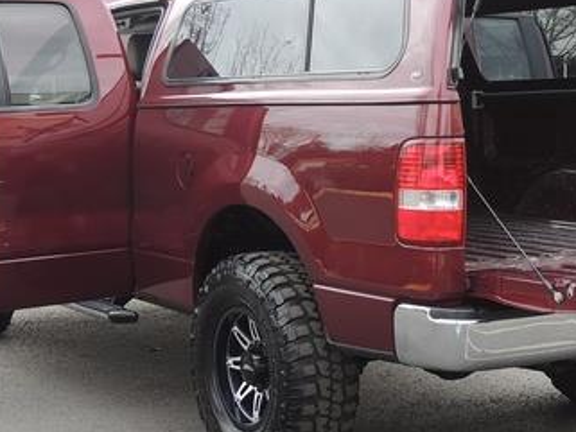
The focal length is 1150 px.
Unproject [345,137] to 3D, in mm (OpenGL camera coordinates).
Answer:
(205, 283, -4095)

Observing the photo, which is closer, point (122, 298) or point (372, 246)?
point (372, 246)

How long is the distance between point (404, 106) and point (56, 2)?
2604 mm

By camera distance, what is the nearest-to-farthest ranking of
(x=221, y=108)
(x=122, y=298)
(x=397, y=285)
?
(x=397, y=285) → (x=221, y=108) → (x=122, y=298)

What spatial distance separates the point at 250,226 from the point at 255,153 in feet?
1.67

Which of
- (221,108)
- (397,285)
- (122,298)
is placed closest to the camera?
(397,285)

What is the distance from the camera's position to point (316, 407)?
14.1 feet

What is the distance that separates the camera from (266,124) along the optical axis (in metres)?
4.52

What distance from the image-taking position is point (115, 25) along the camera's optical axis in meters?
5.92

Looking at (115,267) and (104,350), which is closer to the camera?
(115,267)

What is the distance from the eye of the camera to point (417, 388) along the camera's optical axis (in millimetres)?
6008

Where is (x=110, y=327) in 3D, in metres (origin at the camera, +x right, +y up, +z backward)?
(-1.15, -0.72, -7.58)

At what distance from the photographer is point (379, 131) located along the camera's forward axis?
13.0 ft

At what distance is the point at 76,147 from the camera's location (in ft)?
18.2

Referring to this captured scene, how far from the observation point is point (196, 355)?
492 centimetres

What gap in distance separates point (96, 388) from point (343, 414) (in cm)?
216

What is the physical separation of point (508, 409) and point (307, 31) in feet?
7.35

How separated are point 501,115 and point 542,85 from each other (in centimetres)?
31

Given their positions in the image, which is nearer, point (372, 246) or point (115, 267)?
point (372, 246)

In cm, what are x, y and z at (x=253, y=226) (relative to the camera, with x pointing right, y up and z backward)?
(-14, -5, -496)

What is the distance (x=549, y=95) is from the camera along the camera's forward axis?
583 centimetres

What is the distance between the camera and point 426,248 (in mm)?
3825

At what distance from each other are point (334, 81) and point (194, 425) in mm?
1974
